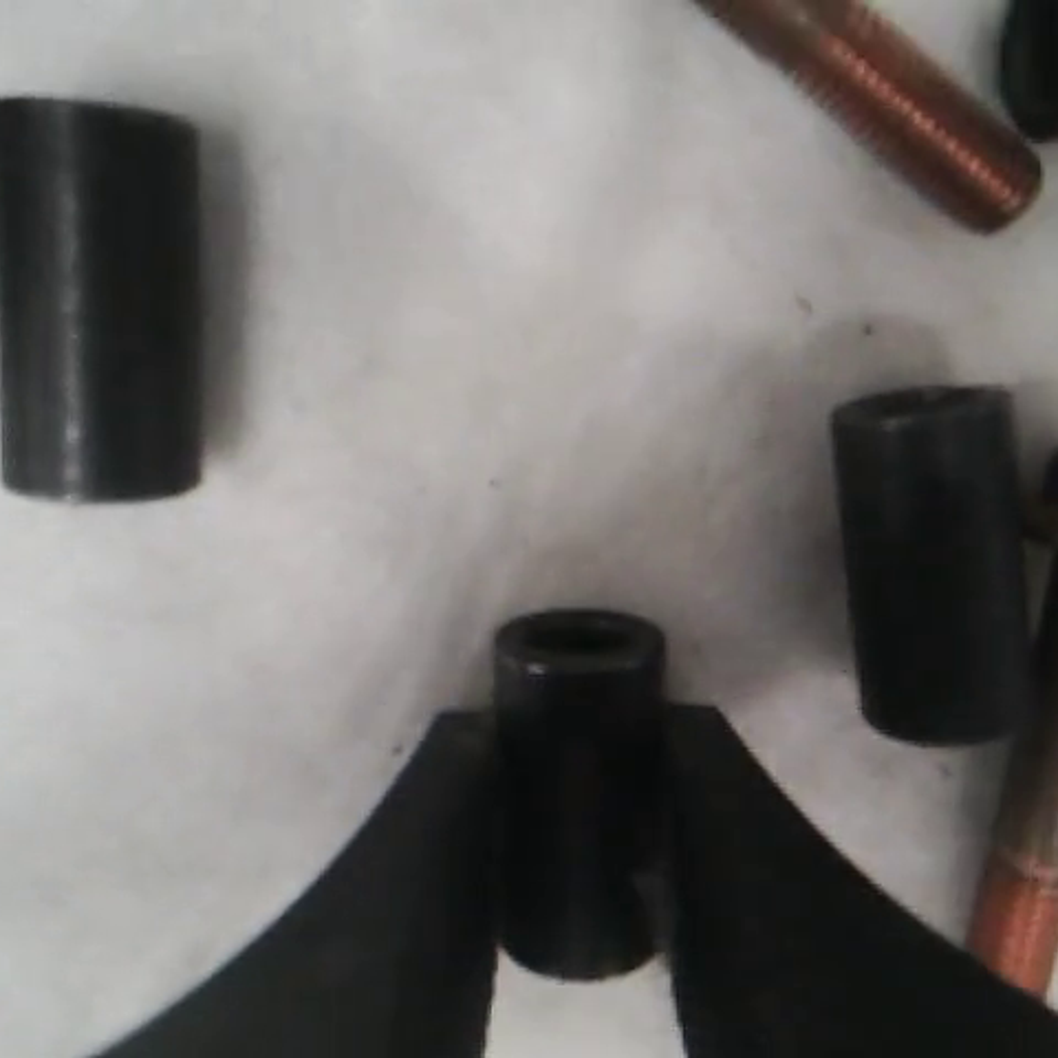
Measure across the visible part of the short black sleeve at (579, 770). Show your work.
Actual span ≈ 3.7 cm
Opposite edges: (579, 609), (579, 979)
Span in the image = 979 - 609 = 370 px
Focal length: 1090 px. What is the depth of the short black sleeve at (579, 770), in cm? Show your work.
Distance = focal length × actual span / span in the image = 1090 × 3.7 / 370 = 10.9 cm
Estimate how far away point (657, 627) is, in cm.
11.7
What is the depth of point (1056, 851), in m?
0.119
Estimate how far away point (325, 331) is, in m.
0.114
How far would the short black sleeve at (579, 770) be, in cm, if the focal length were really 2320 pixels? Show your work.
Distance = focal length × actual span / span in the image = 2320 × 3.7 / 370 = 23.2 cm
